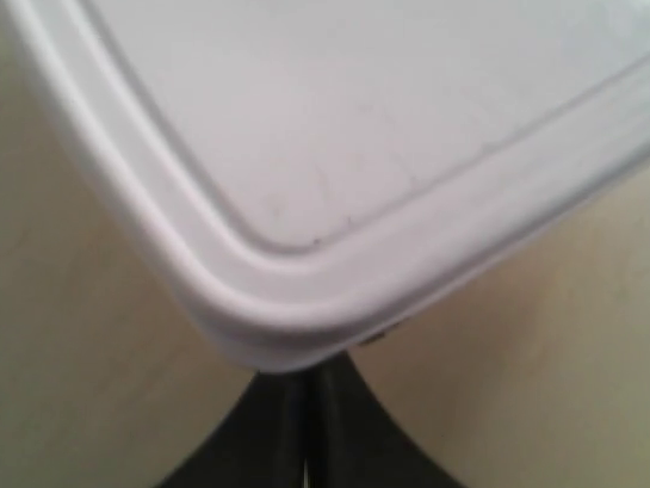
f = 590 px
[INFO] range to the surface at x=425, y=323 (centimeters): 16.2
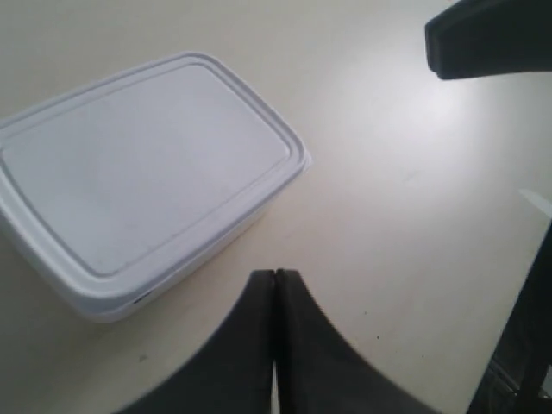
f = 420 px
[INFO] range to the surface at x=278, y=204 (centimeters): 34.8
